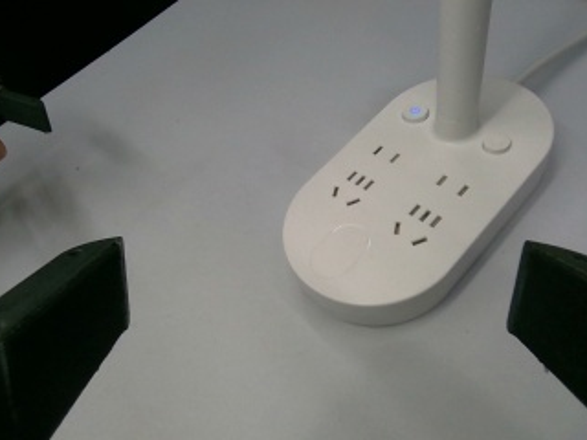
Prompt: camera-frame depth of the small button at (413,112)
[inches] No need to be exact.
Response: about 10 inches

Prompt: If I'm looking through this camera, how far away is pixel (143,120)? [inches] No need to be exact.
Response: about 16 inches

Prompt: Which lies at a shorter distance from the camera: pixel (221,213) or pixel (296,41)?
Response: pixel (221,213)

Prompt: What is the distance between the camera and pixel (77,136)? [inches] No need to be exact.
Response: about 16 inches

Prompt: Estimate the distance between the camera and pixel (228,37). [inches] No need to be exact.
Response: about 17 inches

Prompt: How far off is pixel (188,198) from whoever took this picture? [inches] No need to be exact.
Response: about 12 inches

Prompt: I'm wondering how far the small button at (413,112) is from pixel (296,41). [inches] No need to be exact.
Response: about 8 inches

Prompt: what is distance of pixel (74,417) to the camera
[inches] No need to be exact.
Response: about 9 inches

